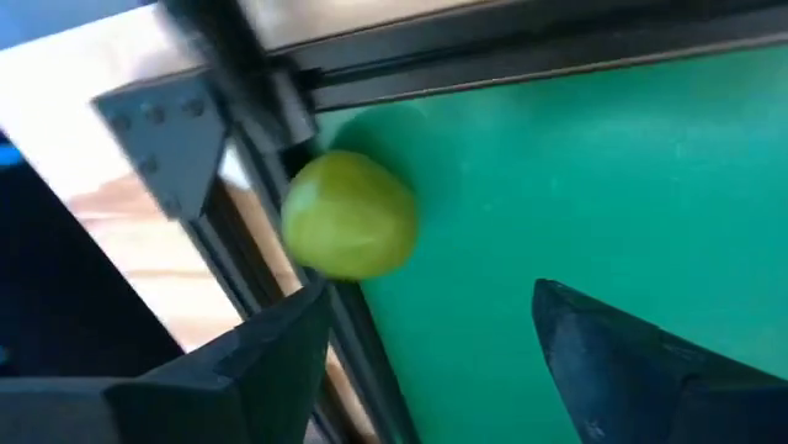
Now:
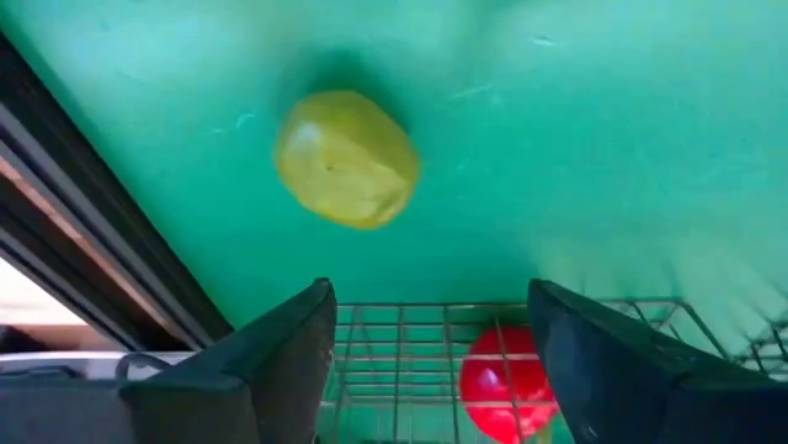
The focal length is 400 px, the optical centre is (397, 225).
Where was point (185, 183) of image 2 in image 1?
[432, 343]
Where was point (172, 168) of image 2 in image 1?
[426, 333]
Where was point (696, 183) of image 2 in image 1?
out of view
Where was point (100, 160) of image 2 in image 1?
[373, 323]
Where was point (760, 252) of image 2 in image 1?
out of view
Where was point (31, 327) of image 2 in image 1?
hidden
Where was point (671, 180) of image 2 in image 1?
out of view
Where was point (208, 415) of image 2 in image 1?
on the gripper
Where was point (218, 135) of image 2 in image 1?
[473, 316]
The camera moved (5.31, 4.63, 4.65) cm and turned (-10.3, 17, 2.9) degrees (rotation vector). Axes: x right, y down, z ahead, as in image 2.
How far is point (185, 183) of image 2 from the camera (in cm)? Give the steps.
Same point in image 1: (432, 343)
Lens distortion: small
Without the rotation = (432, 343) rotated by (10.3, -17, -2.9) degrees = (317, 270)
Shift in x = 317 - 185 = 132 px
Pixels from centre = 317 - 397 = -80 px
Depth = (focal length * move right - pixels from centre * move ahead) / shift = (400 * 5.31 - (-80) * 4.65) / 132 = (2124 - (-372)) / 132 = 2496 / 132 = 18.9 cm
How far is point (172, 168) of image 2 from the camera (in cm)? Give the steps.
Same point in image 1: (426, 333)
Lens distortion: small
Without the rotation = (426, 333) rotated by (10.3, -17, -2.9) degrees = (310, 261)
Shift in x = 310 - 172 = 138 px
Pixels from centre = 310 - 397 = -87 px
Depth = (focal length * move right - pixels from centre * move ahead) / shift = (400 * 5.31 - (-87) * 4.65) / 138 = (2124 - (-404.55)) / 138 = 2528.55 / 138 = 18.3 cm
